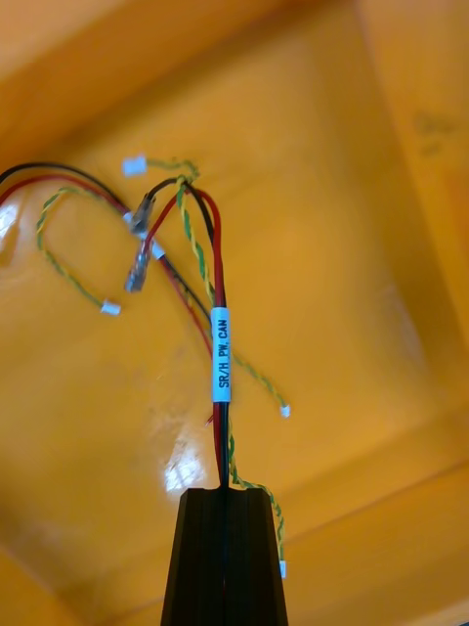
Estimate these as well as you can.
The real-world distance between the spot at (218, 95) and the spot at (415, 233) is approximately four inches.
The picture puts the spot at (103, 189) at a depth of seven inches.
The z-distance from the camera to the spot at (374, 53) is six inches.
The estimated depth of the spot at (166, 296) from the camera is seven inches.
